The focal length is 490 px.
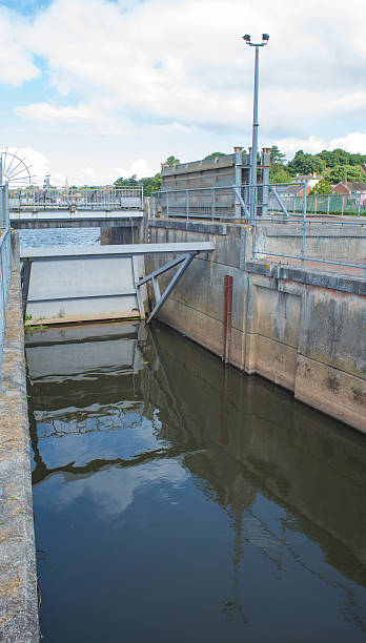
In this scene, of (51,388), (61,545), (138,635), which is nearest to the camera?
(138,635)

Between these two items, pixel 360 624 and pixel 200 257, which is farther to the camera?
pixel 200 257

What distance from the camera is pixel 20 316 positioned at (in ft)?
24.9

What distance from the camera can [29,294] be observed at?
1677cm

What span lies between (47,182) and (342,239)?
16.3 meters

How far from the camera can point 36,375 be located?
1234 cm

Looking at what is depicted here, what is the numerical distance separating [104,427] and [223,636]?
16.9ft

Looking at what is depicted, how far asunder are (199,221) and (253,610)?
39.2ft

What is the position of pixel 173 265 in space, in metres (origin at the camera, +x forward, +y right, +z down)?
(14.80, -0.30, -1.71)

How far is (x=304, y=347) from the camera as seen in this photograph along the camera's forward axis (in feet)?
32.1

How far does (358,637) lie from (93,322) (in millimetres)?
13994

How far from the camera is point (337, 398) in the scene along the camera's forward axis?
8.98 metres

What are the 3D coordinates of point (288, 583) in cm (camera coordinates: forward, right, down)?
(551, 120, 297)

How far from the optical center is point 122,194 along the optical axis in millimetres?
22406

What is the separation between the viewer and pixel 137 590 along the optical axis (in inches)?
210

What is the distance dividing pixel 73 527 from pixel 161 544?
1.23m

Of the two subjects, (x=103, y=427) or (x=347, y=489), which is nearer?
(x=347, y=489)

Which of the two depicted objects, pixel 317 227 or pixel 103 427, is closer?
pixel 103 427

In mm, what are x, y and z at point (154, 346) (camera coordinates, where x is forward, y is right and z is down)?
(14883, -883, 755)

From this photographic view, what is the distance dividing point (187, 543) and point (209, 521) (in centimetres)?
62

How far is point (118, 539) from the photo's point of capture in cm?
620

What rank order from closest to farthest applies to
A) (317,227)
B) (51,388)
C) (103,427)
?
1. (103,427)
2. (51,388)
3. (317,227)

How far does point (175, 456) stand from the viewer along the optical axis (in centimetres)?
848
